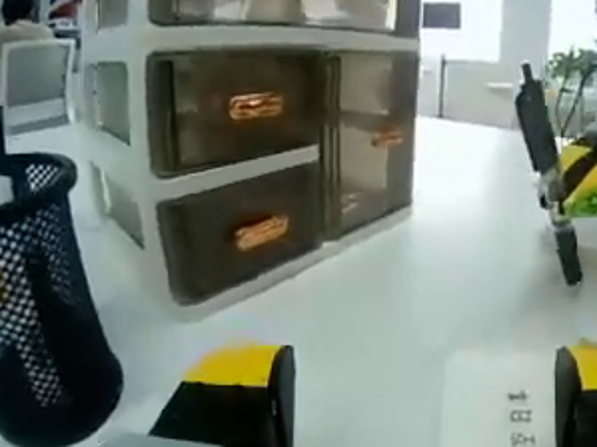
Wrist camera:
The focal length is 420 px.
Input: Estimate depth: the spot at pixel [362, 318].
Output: 0.228m.
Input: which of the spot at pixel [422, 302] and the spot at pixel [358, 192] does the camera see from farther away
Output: The spot at pixel [358, 192].
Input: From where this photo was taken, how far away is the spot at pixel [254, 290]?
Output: 0.254m.
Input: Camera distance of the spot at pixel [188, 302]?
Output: 0.227m.
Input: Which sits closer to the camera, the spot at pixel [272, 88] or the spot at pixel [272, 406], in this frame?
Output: The spot at pixel [272, 406].
